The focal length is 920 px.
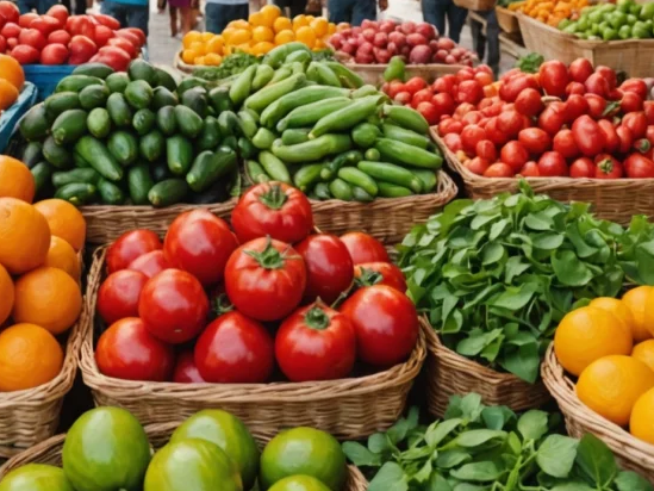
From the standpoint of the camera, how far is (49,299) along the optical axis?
8.14 feet

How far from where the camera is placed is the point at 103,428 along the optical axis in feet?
6.29

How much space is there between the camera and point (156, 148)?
331 cm

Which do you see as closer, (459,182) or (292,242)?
(292,242)

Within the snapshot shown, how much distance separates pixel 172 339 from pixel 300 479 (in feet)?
1.89

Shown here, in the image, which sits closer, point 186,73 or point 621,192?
point 621,192

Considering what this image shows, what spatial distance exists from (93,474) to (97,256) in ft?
4.18

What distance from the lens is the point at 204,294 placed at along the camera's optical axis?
2374 mm

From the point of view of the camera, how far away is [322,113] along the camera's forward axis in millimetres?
3788

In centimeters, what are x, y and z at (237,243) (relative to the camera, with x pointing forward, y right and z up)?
(258, -25, 1)

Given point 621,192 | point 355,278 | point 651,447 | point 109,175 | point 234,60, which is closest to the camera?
point 651,447

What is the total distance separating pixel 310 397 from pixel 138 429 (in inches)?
17.9

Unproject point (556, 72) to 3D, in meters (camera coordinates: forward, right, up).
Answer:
(4.34, 1.05, 0.80)

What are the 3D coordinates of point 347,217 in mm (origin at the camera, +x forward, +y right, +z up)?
(3564, 73, 109)

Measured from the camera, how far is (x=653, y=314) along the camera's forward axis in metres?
2.32

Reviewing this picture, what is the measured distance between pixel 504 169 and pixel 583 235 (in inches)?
45.5

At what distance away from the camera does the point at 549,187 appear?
3768 millimetres

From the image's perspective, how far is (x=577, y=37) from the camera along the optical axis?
24.2 ft

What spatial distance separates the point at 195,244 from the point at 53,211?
743mm

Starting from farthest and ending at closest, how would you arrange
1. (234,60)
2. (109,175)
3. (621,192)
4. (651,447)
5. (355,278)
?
(234,60) → (621,192) → (109,175) → (355,278) → (651,447)

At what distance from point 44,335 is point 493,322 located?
121 centimetres

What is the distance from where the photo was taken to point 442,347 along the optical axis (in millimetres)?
2576

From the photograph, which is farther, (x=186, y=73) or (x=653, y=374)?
(x=186, y=73)
